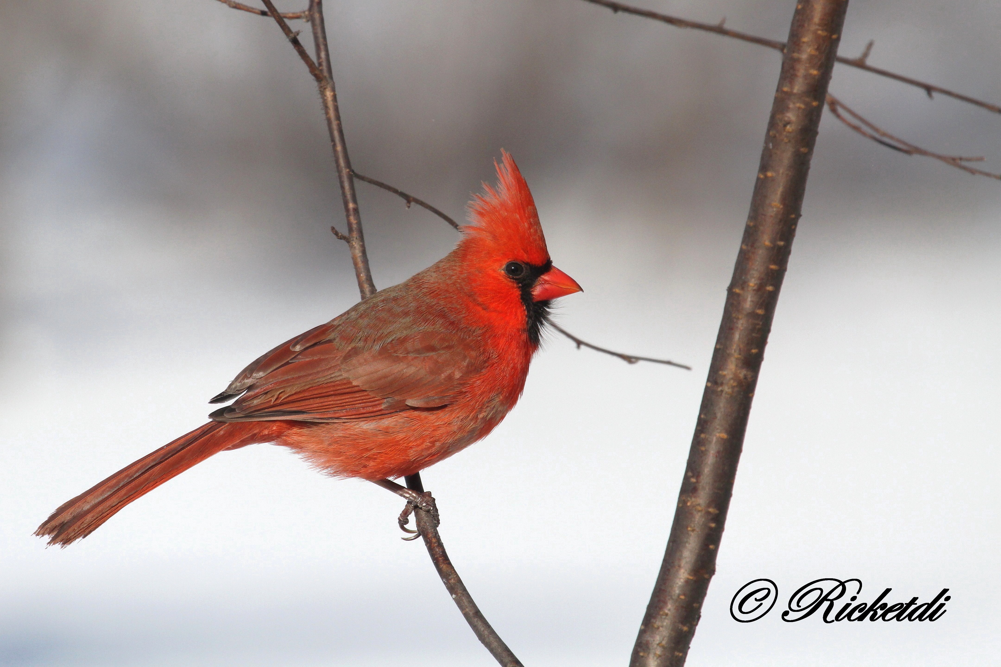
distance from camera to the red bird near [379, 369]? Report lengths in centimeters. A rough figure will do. It's 48 centimeters away.
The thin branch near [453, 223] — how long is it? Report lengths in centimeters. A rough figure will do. 12 centimeters end to end.
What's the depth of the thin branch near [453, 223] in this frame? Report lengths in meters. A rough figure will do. Around 0.46 meters.
